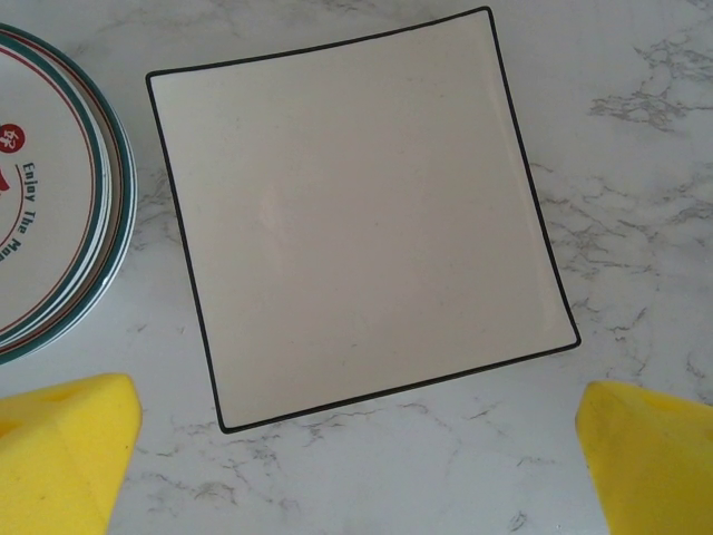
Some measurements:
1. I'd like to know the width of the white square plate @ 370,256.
About 219 millimeters across.
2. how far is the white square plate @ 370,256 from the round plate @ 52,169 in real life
187 millimeters or so.
